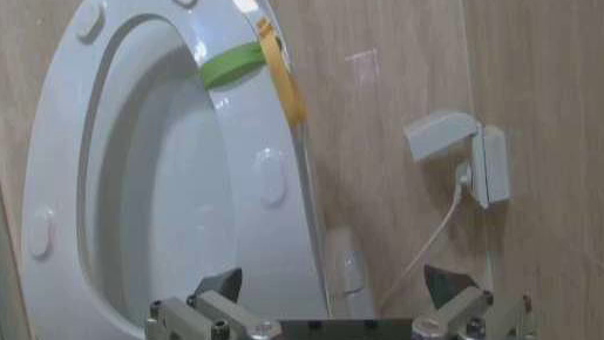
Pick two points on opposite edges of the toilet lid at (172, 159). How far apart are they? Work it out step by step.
True span ≈ 34.4 cm
Opposite edges: (25, 185), (293, 139)
Span in the image = √((293 − 25)² + (185 − 139)²) = 272 px
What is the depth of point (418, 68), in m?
0.801
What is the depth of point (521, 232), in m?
0.625
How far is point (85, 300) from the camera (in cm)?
46.7
